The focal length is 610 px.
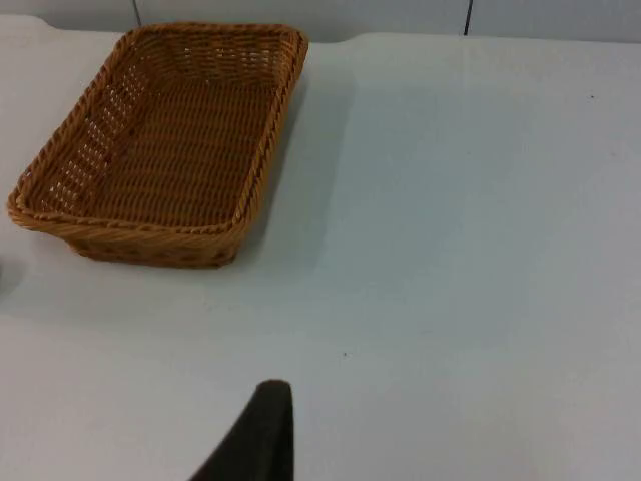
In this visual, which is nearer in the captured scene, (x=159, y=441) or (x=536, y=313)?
(x=159, y=441)

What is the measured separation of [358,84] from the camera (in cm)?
66.4

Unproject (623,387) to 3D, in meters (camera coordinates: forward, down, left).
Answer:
(0.425, 0.089, -0.210)

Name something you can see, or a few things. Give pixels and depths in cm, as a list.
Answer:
- basket (131, 228): 44.9 cm

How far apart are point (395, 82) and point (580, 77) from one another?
198 mm

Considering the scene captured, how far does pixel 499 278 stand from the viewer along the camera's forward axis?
1.604 feet

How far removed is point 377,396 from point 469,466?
0.243ft

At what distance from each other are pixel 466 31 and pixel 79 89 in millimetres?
442

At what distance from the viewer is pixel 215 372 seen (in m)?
0.441

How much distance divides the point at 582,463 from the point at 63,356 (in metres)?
0.365

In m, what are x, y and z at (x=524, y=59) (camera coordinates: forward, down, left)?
(0.686, -0.221, -0.228)

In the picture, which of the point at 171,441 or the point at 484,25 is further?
the point at 484,25

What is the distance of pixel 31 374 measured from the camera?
1.457 ft

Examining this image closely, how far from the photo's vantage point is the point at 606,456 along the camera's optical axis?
15.49 inches

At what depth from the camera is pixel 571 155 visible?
58.1 cm

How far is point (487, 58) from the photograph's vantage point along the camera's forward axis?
27.14 inches

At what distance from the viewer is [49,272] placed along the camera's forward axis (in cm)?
50.5

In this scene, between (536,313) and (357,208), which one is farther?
(357,208)
